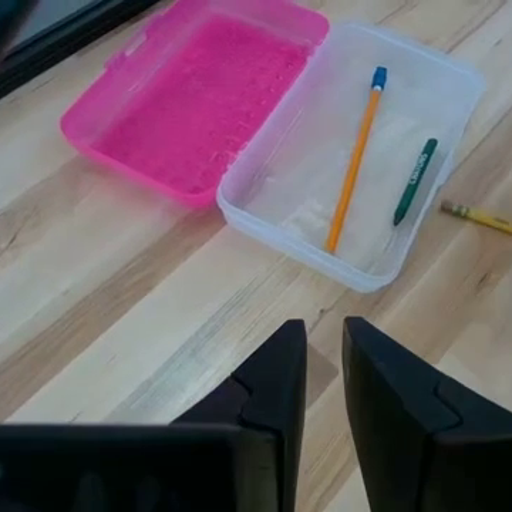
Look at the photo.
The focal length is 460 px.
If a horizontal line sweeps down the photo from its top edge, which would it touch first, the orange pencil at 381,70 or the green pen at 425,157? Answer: The orange pencil.
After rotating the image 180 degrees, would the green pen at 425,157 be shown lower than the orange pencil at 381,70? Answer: No.
